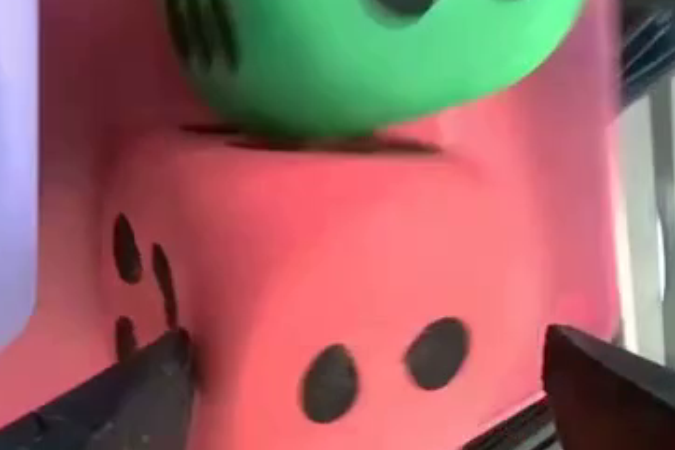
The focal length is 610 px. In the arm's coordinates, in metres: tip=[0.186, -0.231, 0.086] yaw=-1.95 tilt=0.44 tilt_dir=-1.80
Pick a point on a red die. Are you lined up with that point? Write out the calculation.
Red die: pixel (347, 331)
Going straight down, the gripper lands at: (371, 350)
Error right in the picture ≈ -0.005 m
Error up in the picture ≈ 0.004 m
Picture right, in the arm's axes = (cos(yaw), sin(yaw)) = (cos(-1.95), sin(-1.95)) = (-0.370, -0.929)
Picture up, in the arm's axes = (-sin(yaw), cos(yaw)) = (0.929, -0.370)
Move = error right × picture right + error up × picture up = -0.005 × (-0.370, -0.929) + 0.004 × (0.929, -0.370) = (0.006, 0.003) m
Target = tip + move = (0.186, -0.231) + (0.006, 0.003) = (0.192, -0.228) m
Length of the move = √(0.006² + 0.003²) = 0.007 m
Lined up (within 0.02 m)? 0.007 < 0.02, so yes
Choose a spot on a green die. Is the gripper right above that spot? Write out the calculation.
Green die: pixel (366, 12)
Going straight down, the gripper lands at: (371, 350)
Error right in the picture ≈ 0.002 m
Error up in the picture ≈ 0.059 m
Picture right, in the arm's axes = (cos(yaw), sin(yaw)) = (cos(-1.95), sin(-1.95)) = (-0.370, -0.929)
Picture up, in the arm's axes = (-sin(yaw), cos(yaw)) = (0.929, -0.370)
Move = error right × picture right + error up × picture up = 0.002 × (-0.370, -0.929) + 0.059 × (0.929, -0.370) = (0.054, -0.024) m
Target = tip + move = (0.186, -0.231) + (0.054, -0.024) = (0.240, -0.255) m
Length of the move = √(0.054² + (-0.024)²) = 0.059 m
Lined up (within 0.02 m)? 0.059 ≥ 0.02, so no
